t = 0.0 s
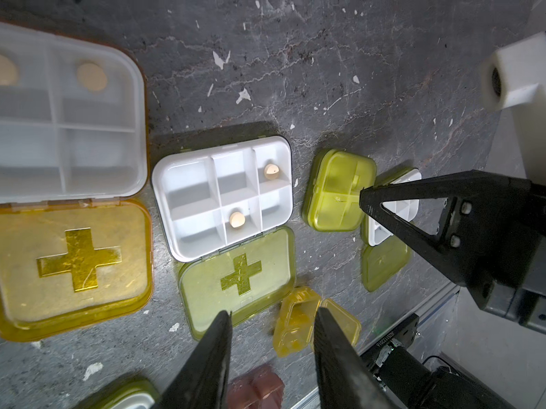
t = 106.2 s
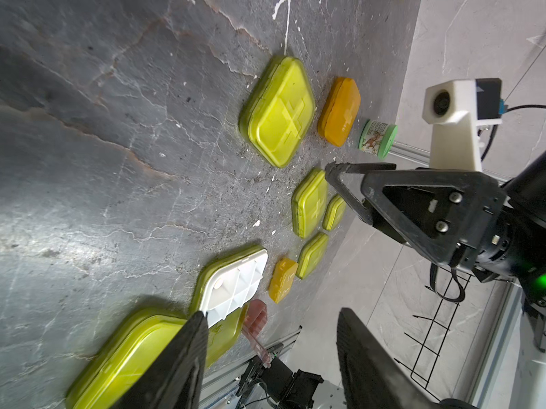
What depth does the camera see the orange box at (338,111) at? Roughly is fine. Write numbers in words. Twenty-seven centimetres.
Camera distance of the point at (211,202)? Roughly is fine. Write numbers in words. Eighteen centimetres.
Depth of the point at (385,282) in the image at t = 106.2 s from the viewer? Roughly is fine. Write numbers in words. Seventy-eight centimetres.
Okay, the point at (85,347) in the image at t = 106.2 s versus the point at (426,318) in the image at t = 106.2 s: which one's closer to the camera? The point at (85,347) in the image at t = 106.2 s.
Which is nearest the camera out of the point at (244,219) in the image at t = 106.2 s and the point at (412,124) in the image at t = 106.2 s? The point at (244,219) in the image at t = 106.2 s.
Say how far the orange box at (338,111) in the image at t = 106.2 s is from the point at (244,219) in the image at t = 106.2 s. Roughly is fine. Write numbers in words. Sixteen centimetres.
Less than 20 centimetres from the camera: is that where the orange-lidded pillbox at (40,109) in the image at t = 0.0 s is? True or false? True.
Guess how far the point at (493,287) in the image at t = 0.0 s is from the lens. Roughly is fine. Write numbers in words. Twelve centimetres.
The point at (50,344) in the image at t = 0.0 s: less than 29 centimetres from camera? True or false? True.
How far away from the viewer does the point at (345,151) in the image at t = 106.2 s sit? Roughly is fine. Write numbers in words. Forty-one centimetres.
